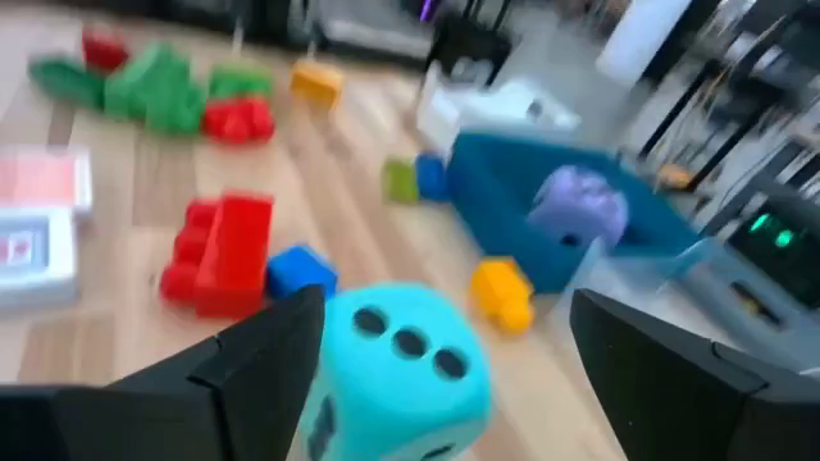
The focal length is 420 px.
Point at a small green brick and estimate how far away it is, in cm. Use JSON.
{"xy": [400, 185], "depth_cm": 43.5}
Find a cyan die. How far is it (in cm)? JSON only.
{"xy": [400, 397], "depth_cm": 17.6}
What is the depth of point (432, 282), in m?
0.36
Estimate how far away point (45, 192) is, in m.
0.27
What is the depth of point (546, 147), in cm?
49.9
